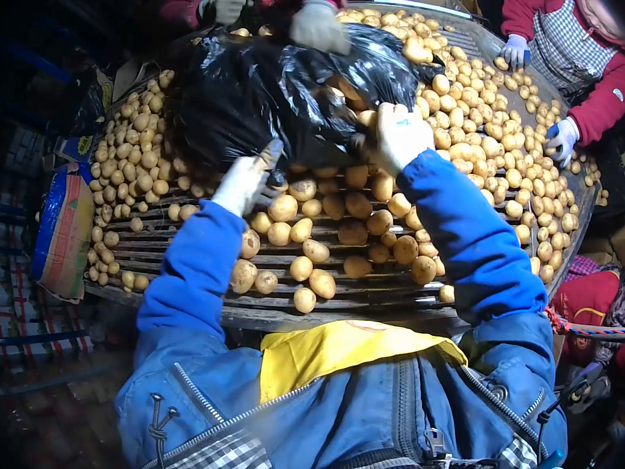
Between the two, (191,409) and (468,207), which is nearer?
(191,409)

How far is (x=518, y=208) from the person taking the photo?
1.410 feet

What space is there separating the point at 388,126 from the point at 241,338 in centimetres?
91.0

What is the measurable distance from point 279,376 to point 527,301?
0.279m

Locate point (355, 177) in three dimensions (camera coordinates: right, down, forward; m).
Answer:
(0.087, -0.116, 0.473)

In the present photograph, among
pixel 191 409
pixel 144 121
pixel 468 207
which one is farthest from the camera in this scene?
pixel 144 121

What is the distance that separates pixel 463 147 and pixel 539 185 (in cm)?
26.9

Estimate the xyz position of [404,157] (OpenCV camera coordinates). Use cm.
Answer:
(12.3, -10.4, 29.5)

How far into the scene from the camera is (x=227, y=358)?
0.189 m

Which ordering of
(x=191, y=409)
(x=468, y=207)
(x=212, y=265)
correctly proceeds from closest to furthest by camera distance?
1. (x=191, y=409)
2. (x=468, y=207)
3. (x=212, y=265)

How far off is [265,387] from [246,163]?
31.3cm

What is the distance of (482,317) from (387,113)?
30.7 centimetres

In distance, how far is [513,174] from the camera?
0.430 metres

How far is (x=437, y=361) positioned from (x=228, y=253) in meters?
0.287

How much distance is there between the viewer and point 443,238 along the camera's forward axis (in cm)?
26.6

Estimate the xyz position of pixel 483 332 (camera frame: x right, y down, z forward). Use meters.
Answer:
(0.185, 0.107, 0.196)

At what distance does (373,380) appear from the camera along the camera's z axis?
5.96 inches

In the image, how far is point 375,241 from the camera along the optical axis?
481 millimetres

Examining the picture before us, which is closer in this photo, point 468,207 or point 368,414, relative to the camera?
point 368,414

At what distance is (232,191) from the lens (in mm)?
336

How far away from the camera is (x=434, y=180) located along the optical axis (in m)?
0.261

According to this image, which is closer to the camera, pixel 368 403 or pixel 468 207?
pixel 368 403

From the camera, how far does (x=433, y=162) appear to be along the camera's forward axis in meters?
0.267
